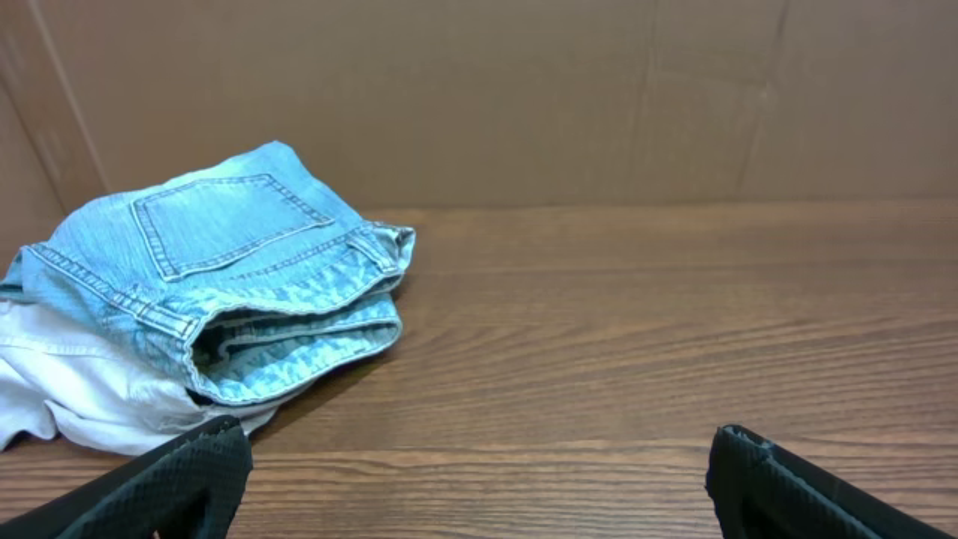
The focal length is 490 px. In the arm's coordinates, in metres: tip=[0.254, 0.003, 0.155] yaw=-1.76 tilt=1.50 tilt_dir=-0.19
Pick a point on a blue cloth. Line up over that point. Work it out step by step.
Blue cloth: pixel (220, 268)
Going straight down, the gripper lands: below the image
Gap right in the image ≈ -0.189 m
Gap up in the image ≈ 0.238 m
Image right, in the arm's axes = (cos(yaw), sin(yaw)) = (cos(-1.76), sin(-1.76)) = (-0.188, -0.982)
Image up, in the arm's axes = (-sin(yaw), cos(yaw)) = (0.982, -0.188)
Move = gap right × image right + gap up × image up = -0.189 × (-0.188, -0.982) + 0.238 × (0.982, -0.188) = (0.269, 0.141) m
Target = tip + move = (0.254, 0.003) + (0.269, 0.141) = (0.523, 0.144) m
Length of the move = √(0.269² + 0.141²) = 0.304 m
Already lined up (within 0.02 m)? 0.304 ≥ 0.02, so no
